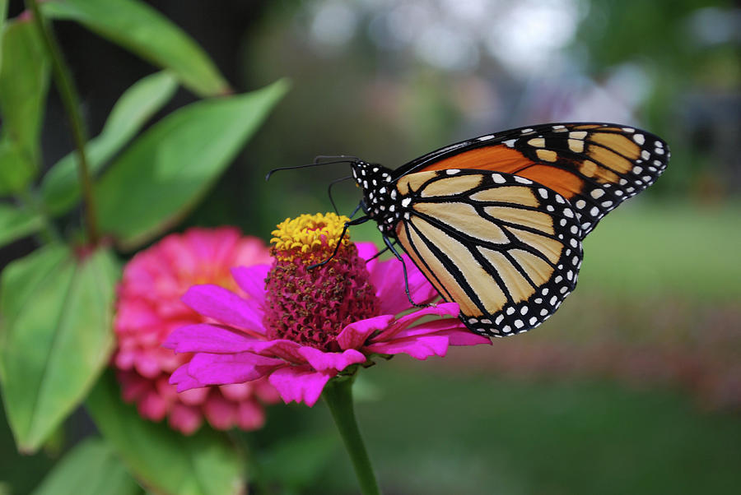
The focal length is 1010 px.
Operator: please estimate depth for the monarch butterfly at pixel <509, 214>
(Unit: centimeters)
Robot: 19.9
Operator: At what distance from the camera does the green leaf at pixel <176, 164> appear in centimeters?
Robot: 20.0
